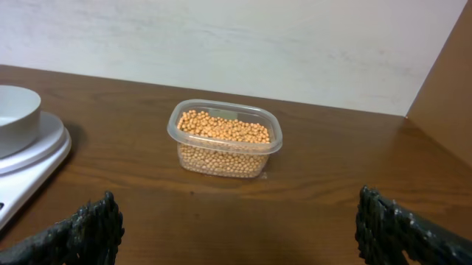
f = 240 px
Input: which one closer to gripper, the white scale at (28, 165) or the bowl at (20, 100)?
Output: The white scale
